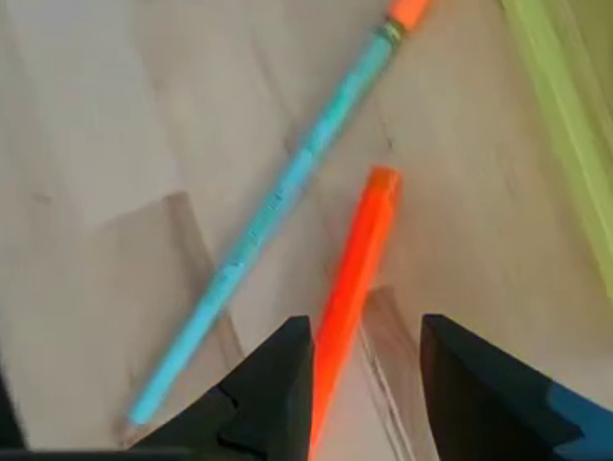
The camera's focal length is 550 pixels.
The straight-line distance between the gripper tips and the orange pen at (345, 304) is 6.6 cm.
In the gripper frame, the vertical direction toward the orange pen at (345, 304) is down.
